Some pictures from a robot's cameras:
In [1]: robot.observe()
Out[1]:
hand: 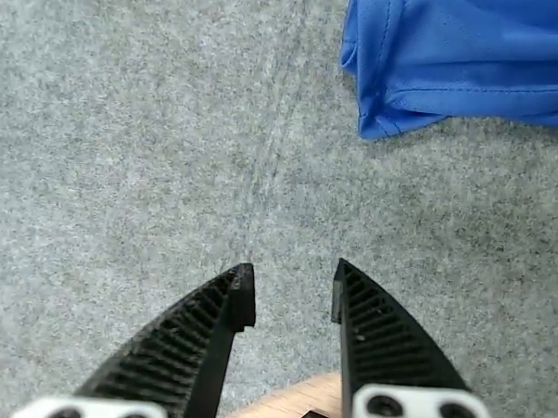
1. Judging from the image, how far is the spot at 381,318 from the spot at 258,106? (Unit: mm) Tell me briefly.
149 mm or so.
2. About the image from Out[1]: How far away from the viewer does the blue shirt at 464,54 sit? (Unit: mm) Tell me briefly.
About 182 mm from the camera.
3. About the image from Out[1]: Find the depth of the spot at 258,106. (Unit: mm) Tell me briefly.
That's 225 mm.
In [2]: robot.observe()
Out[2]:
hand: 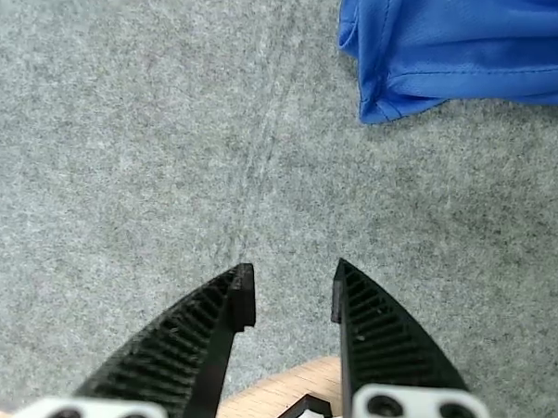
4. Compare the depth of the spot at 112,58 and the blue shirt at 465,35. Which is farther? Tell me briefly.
The spot at 112,58.
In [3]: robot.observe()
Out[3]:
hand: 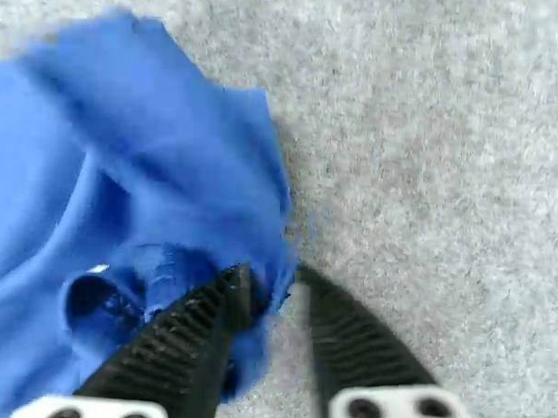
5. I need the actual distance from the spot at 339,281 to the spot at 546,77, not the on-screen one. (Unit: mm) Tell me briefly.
131 mm or so.
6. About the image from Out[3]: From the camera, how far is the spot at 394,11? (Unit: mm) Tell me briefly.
I'd estimate 183 mm.
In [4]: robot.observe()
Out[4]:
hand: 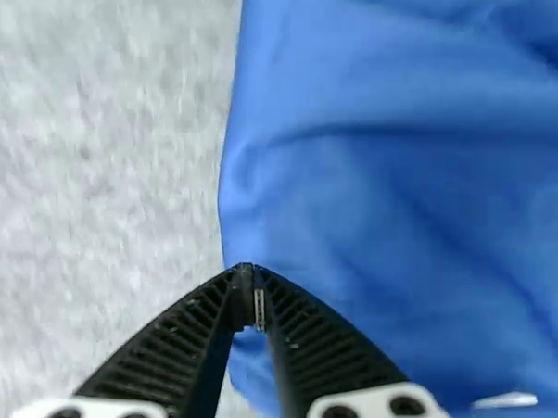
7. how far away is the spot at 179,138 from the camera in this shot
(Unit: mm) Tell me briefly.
I'd say 161 mm.
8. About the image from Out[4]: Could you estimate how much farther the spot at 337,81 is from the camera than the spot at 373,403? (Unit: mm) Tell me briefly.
Roughly 63 mm.
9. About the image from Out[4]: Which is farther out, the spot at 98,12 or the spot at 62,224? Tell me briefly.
Farther: the spot at 62,224
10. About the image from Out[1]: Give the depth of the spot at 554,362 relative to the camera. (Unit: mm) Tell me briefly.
206 mm.
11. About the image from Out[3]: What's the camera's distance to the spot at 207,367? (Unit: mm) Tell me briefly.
93 mm.
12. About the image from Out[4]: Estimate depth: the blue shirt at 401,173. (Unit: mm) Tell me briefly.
Approximately 151 mm.
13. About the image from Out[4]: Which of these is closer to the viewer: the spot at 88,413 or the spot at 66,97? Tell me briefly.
That's the spot at 88,413.
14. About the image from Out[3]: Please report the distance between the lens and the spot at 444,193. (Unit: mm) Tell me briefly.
Roughly 191 mm from the viewpoint.
